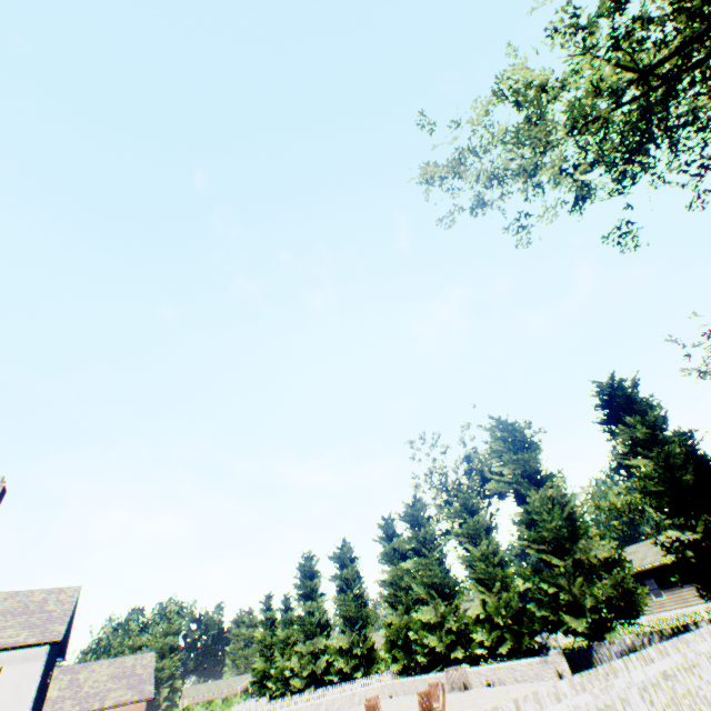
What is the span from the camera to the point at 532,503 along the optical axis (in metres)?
20.8

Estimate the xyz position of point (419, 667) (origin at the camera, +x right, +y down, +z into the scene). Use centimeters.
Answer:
(488, 2382, 2717)

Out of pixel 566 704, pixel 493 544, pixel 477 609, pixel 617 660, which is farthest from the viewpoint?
pixel 493 544

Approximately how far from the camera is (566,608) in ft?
59.7

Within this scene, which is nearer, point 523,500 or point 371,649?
point 523,500

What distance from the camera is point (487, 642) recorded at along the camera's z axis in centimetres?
2084

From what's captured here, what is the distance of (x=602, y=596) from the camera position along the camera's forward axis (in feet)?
56.9

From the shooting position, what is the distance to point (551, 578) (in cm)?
1878

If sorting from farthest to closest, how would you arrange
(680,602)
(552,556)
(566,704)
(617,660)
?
(680,602) → (552,556) → (617,660) → (566,704)

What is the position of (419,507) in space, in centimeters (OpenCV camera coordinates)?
(531, 1260, 2953)

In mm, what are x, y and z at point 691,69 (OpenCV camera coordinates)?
(9726, -8279, 10289)

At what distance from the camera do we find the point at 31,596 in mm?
28797

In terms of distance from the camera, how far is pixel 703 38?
1073 centimetres

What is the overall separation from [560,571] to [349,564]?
2182 centimetres

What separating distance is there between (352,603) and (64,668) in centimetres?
3597

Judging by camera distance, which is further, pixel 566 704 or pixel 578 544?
pixel 578 544

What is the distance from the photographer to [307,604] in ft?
129

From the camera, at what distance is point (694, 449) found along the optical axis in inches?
639

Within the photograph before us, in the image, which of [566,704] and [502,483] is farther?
[502,483]

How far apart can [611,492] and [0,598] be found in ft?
276

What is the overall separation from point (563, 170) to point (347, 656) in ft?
127

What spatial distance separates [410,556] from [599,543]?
47.8ft

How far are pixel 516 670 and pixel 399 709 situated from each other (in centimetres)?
621
